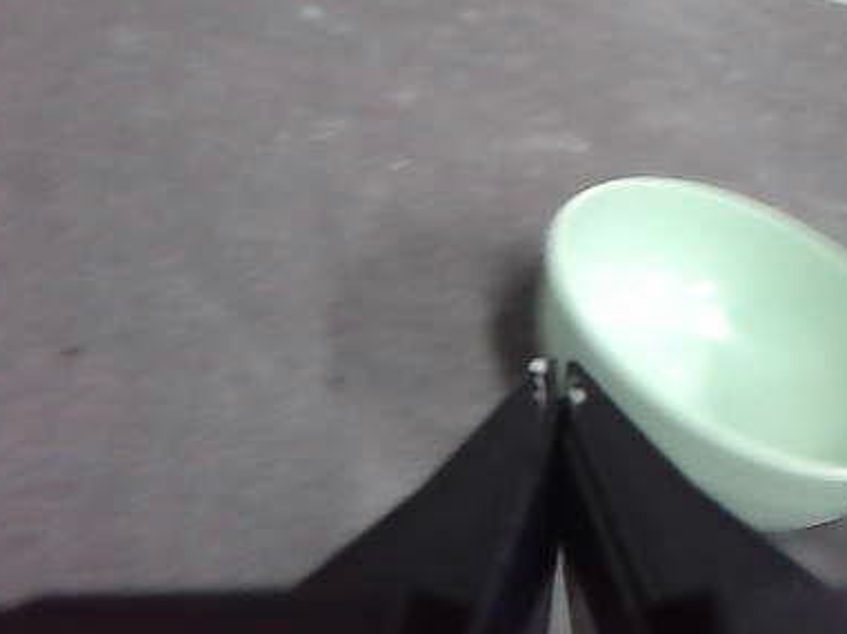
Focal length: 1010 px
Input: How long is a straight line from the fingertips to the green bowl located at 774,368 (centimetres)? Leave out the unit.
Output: 25.5
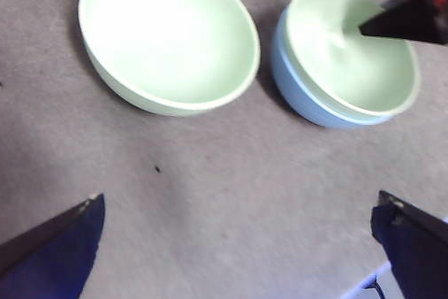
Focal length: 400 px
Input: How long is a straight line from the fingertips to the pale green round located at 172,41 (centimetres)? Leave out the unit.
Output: 25.2
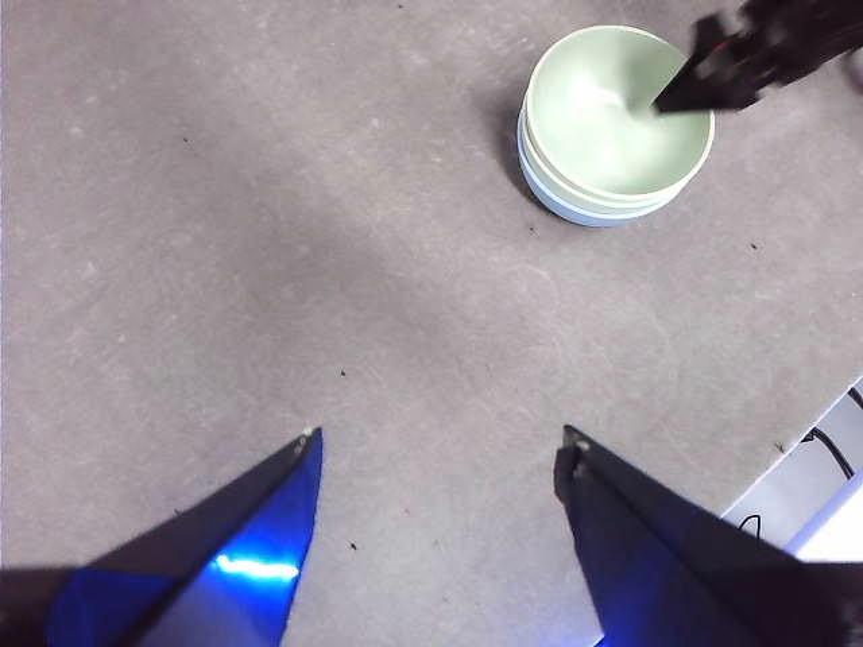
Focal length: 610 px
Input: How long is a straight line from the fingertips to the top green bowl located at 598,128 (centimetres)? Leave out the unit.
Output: 43.8
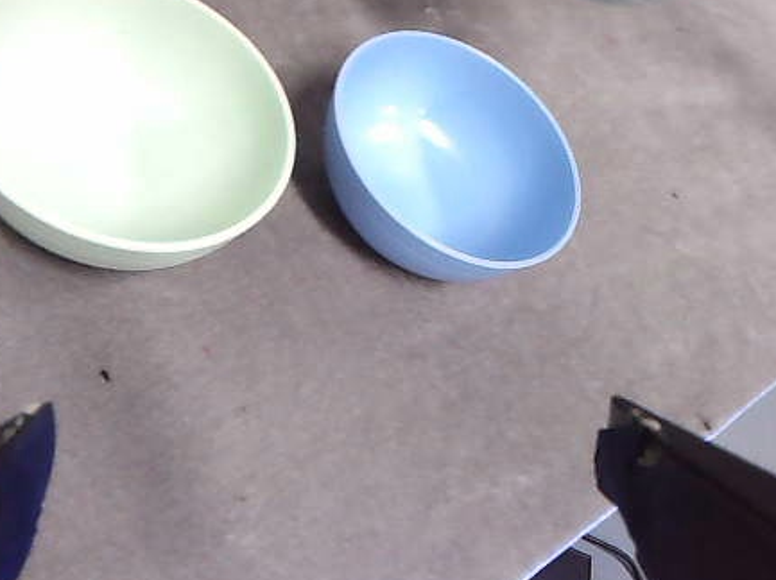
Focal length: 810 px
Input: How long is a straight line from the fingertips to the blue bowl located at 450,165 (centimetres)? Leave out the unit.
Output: 33.0
